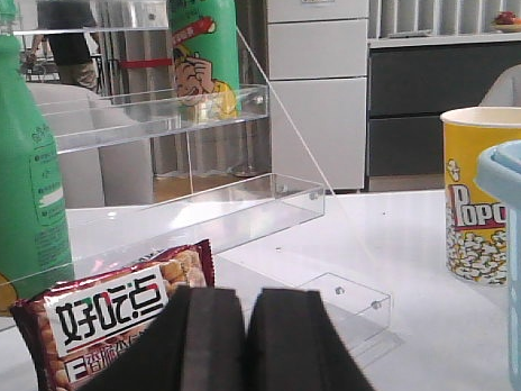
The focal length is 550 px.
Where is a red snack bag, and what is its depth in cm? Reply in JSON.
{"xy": [76, 325], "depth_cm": 34.2}
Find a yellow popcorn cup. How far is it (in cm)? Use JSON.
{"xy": [476, 241], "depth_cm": 58.5}
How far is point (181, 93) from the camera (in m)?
0.54
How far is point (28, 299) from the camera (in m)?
0.36
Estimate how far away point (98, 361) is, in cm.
34.6
